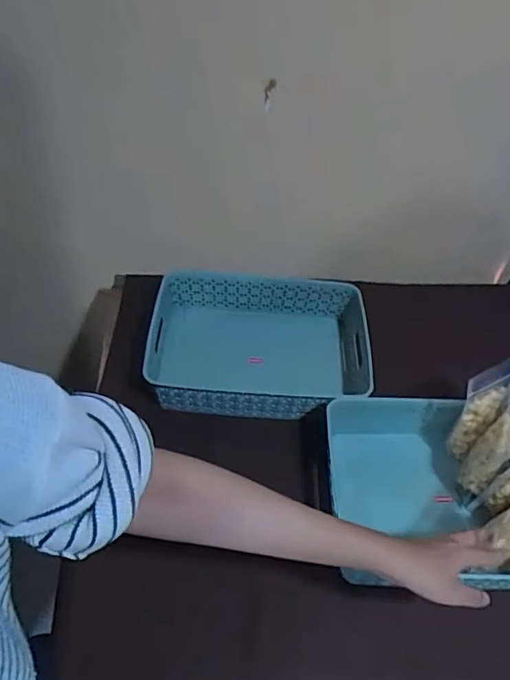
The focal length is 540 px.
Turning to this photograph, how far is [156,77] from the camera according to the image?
657mm

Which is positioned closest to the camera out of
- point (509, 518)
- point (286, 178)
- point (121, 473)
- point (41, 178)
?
point (121, 473)

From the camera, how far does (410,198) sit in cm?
87.4

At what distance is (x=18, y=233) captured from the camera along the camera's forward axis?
3.555 ft

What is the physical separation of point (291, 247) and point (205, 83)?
1.493 feet

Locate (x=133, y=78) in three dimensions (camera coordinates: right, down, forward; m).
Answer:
(-0.154, -0.332, 0.684)

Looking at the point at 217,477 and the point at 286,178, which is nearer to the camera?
the point at 217,477

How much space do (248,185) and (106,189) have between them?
25.4 centimetres

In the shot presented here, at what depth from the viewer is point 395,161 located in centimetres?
78.4

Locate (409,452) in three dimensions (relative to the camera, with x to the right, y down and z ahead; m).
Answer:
(0.217, 0.159, 0.756)

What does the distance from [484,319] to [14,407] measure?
0.954 metres

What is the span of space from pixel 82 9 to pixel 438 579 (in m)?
0.700

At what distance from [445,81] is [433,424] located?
1.454 ft

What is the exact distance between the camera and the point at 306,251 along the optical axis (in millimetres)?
1060

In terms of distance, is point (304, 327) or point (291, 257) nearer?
point (304, 327)

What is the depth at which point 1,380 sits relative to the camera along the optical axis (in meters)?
0.294

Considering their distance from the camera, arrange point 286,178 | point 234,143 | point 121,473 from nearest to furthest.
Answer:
point 121,473, point 234,143, point 286,178

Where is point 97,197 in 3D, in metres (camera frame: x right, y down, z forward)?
(-0.284, -0.257, 0.972)

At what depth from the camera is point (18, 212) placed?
1.042 meters

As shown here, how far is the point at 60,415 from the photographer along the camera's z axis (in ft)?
1.059

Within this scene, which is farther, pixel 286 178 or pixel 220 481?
pixel 286 178

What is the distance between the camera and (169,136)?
0.786 m

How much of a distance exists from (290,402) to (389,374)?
1.260 ft
